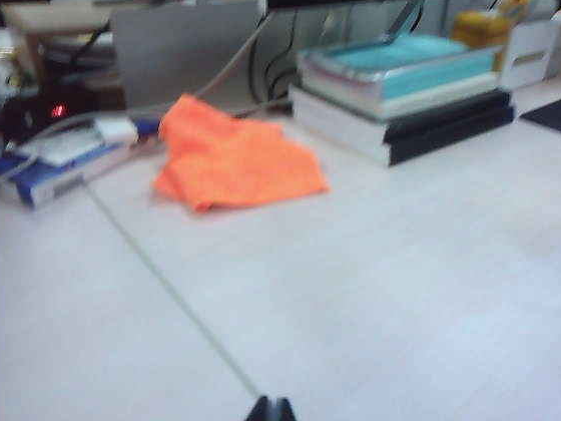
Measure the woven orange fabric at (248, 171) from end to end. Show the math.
Physical span ≈ 17.6 cm
Edges: (167, 144), (311, 193)
Span in pixels = √((311 - 167)² + (193 - 144)²) = 152 px
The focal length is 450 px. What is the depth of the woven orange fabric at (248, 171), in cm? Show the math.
Depth = focal length · physical span / span in pixels = 450 · 17.6 / 152 = 52.1 cm
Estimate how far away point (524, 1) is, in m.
0.795
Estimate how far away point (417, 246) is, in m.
0.448
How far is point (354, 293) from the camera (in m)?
0.386
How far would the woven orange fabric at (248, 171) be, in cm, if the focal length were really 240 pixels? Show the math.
Depth = focal length · physical span / span in pixels = 240 · 17.6 / 152 = 27.8 cm
